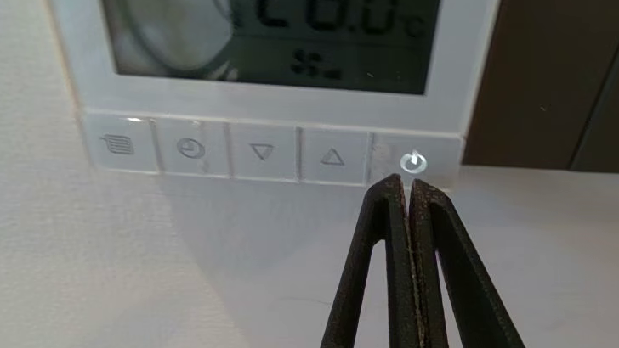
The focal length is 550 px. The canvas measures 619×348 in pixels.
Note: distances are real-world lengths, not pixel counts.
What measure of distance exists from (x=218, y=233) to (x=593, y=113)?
0.345 ft

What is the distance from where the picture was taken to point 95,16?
110mm

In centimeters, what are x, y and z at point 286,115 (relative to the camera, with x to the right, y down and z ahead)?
(-0.4, -1.2, 12.1)

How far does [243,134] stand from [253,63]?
17mm

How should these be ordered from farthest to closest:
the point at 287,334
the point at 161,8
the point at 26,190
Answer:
the point at 287,334, the point at 26,190, the point at 161,8

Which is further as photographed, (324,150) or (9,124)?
(9,124)

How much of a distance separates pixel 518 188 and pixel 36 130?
0.415 feet

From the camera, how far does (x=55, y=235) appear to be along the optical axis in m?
0.17

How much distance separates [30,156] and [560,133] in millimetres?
135

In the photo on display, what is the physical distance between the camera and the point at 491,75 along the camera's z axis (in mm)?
119

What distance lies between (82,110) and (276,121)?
1.62 inches

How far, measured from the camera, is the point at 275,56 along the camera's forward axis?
0.371 ft

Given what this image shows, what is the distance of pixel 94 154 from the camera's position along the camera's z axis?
130 millimetres

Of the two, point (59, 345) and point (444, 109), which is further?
point (59, 345)

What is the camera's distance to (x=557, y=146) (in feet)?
0.42

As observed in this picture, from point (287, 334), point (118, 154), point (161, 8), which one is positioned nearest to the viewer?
point (161, 8)

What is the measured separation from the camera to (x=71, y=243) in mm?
168

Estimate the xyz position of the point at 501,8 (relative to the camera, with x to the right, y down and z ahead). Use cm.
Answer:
(3.9, -3.3, 11.0)

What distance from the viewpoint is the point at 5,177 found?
0.511 feet

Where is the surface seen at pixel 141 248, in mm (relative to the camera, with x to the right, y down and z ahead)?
(-49, 22, 168)

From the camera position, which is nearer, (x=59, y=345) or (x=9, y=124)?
(x=9, y=124)

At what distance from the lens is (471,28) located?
107 mm

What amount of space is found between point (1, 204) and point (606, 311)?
0.19 m
